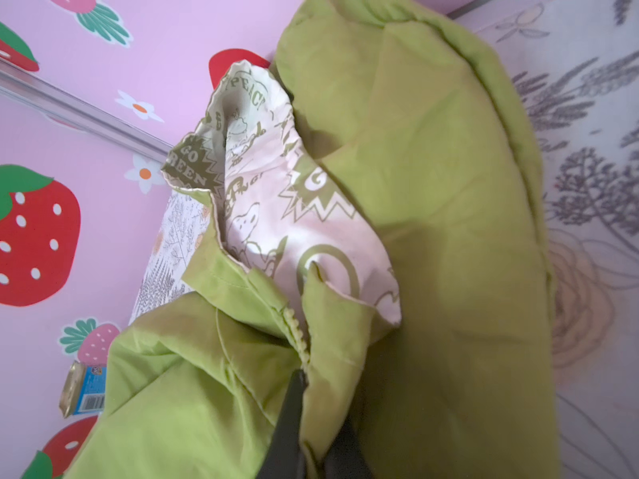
Q1. How far does point (34, 242) sit from point (578, 236), in inches?
A1. About 23.3 inches.

Q2. Which one's further back, point (578, 236) or point (133, 364)?
A2. Point (133, 364).

Q3. I'd like to know which is nearer the camera: point (177, 233) or point (76, 422).
A3. Point (177, 233).

Q4. Between point (34, 242) and point (230, 48), which is further from where the shot was taken?
A4. Point (34, 242).

